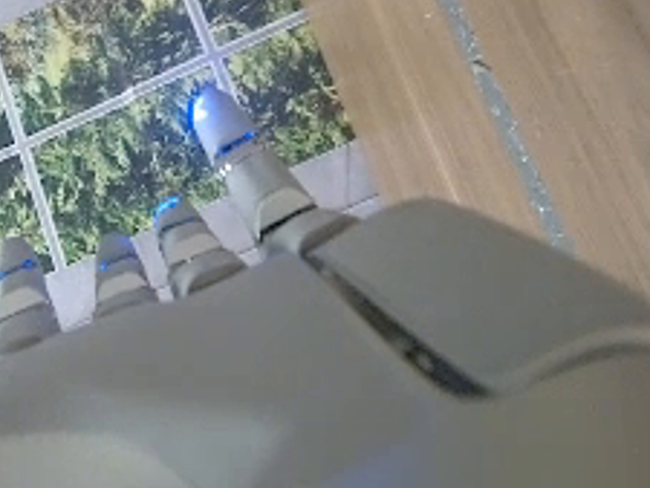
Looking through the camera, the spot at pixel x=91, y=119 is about 56.9 cm away.
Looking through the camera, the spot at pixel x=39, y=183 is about 55.8 cm away.
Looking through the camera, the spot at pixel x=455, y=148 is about 41.0 cm away.
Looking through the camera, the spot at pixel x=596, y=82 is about 27.0 cm away.
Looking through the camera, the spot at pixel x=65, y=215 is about 55.9 cm away.
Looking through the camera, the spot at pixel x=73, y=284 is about 55.6 cm away.
